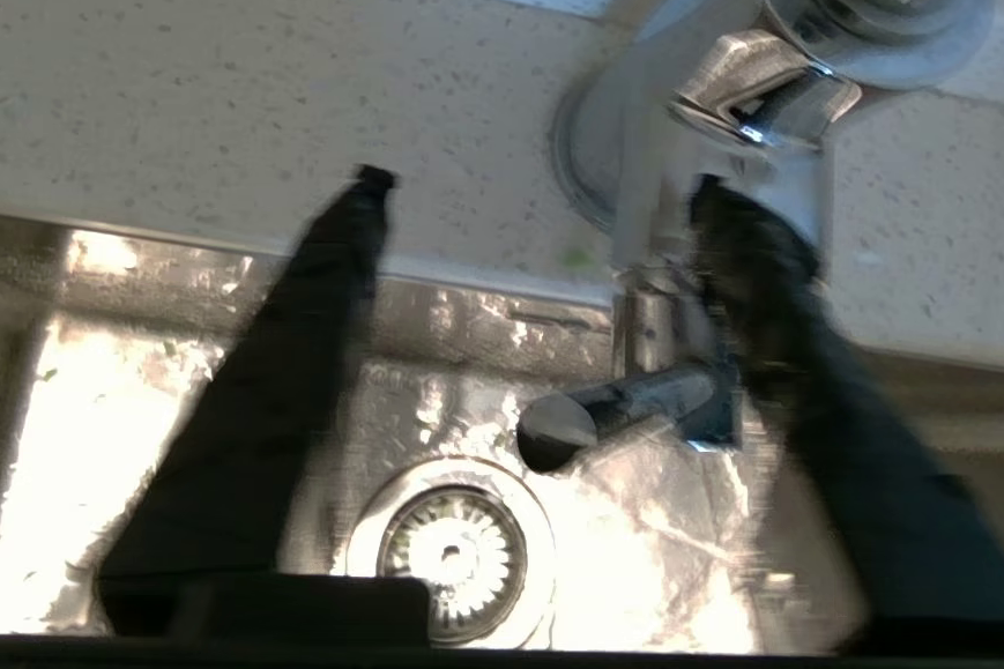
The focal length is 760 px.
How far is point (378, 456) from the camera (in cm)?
39.3
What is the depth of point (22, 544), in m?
0.360
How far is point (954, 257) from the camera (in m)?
0.231
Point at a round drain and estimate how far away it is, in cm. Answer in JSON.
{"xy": [454, 540], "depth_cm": 39.1}
